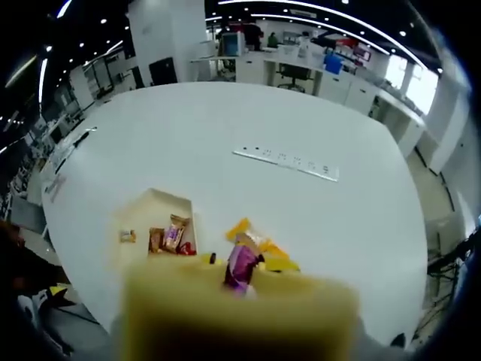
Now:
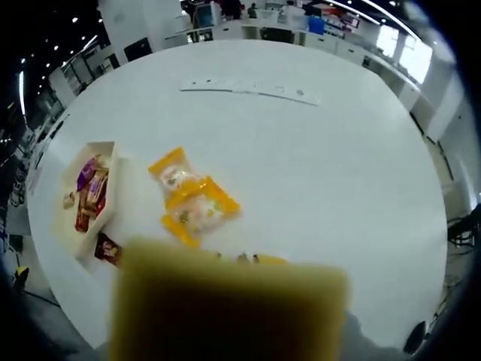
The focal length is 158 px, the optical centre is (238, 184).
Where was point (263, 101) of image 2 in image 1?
[300, 178]
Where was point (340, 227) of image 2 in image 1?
[341, 269]
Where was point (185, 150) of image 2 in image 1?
[250, 219]
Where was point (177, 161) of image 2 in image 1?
[247, 227]
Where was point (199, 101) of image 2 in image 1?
[253, 171]
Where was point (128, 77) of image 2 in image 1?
[164, 109]
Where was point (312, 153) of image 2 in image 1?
[329, 224]
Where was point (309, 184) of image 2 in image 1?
[326, 245]
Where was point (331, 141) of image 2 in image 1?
[342, 213]
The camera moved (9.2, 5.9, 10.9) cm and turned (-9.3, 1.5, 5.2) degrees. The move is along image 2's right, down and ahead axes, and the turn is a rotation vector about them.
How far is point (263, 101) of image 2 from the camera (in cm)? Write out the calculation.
In image 1: (300, 178)
Lens distortion: too large to triangulate
Estimated depth ≈ 24.6 cm
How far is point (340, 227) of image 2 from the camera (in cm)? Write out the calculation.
In image 1: (341, 269)
Lens distortion: too large to triangulate
Estimated depth ≈ 14.3 cm
